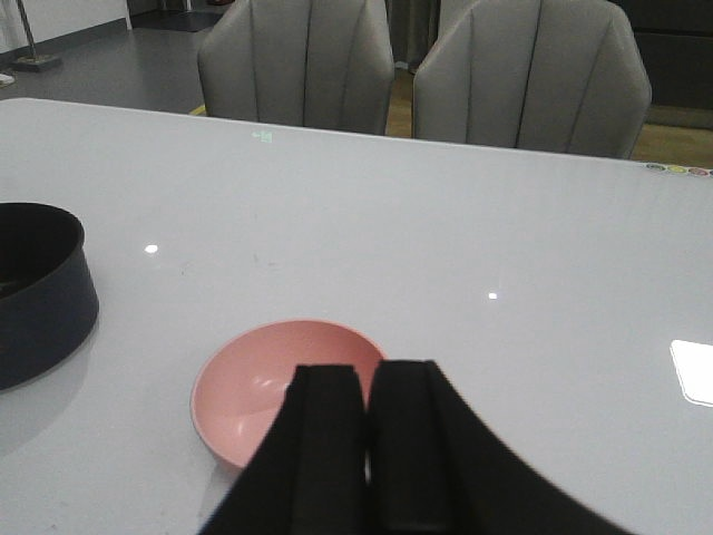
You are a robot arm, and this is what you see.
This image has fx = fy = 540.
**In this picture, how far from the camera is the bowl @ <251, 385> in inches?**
~15.7 in

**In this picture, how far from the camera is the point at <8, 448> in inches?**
~15.6 in

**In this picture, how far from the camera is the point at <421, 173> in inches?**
~30.5 in

